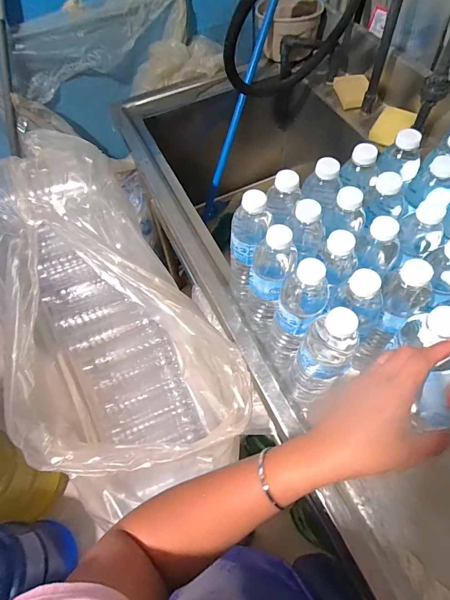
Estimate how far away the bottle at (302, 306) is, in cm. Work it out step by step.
Opposite edges: (324, 265), (268, 350)
Actual span ≈ 13.5 cm
Span in pixels = √((324 - 268)² + (350 - 265)²) = 102 px
Focal length ≈ 360 px
Depth = focal length × actual span / span in pixels = 360 × 13.5 / 102 = 47.6 cm
